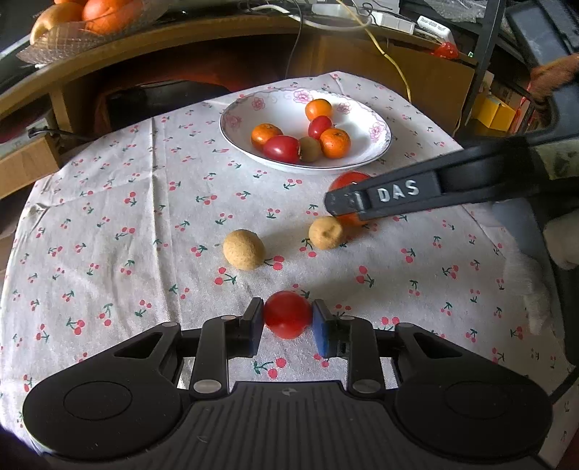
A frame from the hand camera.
Verify: the surface at (242, 370) has smaller depth from the camera than the surface at (88, 392). Reply YES or NO. NO
Verify: the surface at (143, 141) has smaller depth from the camera than the surface at (254, 242). Reply YES or NO. NO
Verify: the surface at (292, 103) has smaller depth from the camera than the surface at (261, 168). Reply YES or NO. NO
Compute the norm of the vector from the surface at (254, 242) to the surface at (242, 370). I need it in mm. A rough figure will do. Write numbers in words. Eighty-three millimetres
